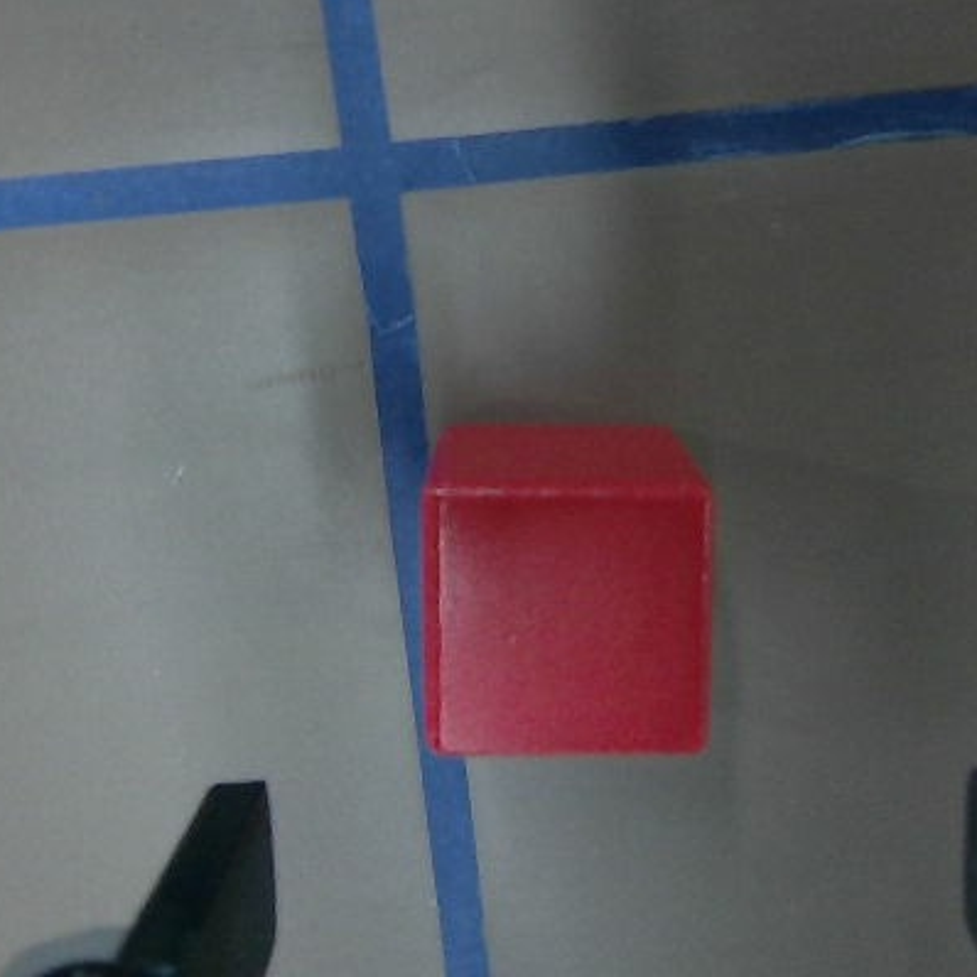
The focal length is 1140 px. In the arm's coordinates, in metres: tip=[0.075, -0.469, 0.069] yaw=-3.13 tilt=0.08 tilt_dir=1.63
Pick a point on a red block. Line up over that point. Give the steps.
Red block: pixel (565, 590)
Going straight down, the gripper lands at: (599, 727)
Gap right in the image ~ -0.006 m
Gap up in the image ~ 0.023 m
Image right, in the arm's axes = (cos(yaw), sin(yaw)) = (cos(-3.13), sin(-3.13)) = (-1.000, -0.012)
Image up, in the arm's axes = (-sin(yaw), cos(yaw)) = (0.012, -1.000)
Move = gap right * image right + gap up * image up = -0.006 * (-1.000, -0.012) + 0.023 * (0.012, -1.000) = (0.006, -0.023) m
Target = tip + move = (0.075, -0.469) + (0.006, -0.023) = (0.081, -0.492) m
Distance to move = sqrt(0.006**2 + (-0.023)**2) = 0.024 m
Lined up before moving (within 0.02 m)? 0.024 >= 0.02, so no
